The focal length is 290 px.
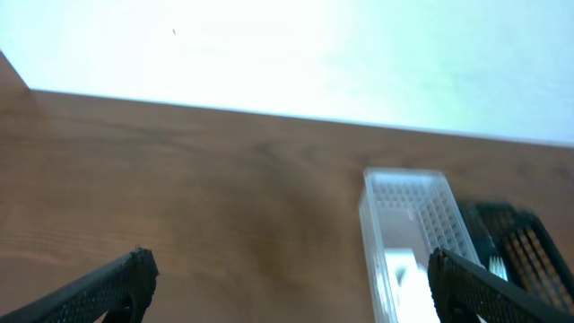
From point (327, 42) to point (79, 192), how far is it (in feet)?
1.60

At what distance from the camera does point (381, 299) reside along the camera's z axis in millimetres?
389

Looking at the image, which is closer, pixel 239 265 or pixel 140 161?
pixel 239 265

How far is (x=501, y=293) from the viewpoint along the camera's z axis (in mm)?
65

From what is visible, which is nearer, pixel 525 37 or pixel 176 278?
pixel 176 278

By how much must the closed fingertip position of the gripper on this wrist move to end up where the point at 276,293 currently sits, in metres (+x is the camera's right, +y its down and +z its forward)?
(-0.017, 0.151, 0.311)

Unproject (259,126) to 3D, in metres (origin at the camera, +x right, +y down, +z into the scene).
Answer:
(-0.062, -0.075, 0.608)

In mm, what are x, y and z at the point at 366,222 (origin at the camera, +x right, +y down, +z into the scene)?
(121, 95, 456)

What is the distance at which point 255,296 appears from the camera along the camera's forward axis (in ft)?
1.32

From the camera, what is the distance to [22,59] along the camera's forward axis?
1.874 feet

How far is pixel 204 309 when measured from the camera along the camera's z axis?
0.39m

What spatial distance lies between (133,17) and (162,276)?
42.4cm

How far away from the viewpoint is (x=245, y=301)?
1.300 feet

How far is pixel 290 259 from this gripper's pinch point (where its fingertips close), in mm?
360

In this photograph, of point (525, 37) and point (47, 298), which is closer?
point (47, 298)

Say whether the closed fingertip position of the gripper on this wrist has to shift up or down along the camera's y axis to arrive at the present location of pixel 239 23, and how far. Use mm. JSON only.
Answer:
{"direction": "up", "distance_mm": 265}

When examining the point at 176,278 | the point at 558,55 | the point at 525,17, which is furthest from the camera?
the point at 558,55

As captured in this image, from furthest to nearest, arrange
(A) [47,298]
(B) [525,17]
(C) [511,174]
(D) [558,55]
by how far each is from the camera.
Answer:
1. (C) [511,174]
2. (D) [558,55]
3. (B) [525,17]
4. (A) [47,298]

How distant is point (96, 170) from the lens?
0.51 metres

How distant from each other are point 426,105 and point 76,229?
65.5cm

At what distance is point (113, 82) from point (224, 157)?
292mm

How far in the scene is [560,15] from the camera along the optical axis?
445 mm

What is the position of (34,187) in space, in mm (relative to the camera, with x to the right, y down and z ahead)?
(-423, 42, 478)

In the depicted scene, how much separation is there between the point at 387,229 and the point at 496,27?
36.9 centimetres

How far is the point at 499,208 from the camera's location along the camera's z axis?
1.389ft

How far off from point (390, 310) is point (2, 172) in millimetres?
641

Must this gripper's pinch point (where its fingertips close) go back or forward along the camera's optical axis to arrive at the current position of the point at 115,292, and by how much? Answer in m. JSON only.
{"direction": "back", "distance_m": 0.019}
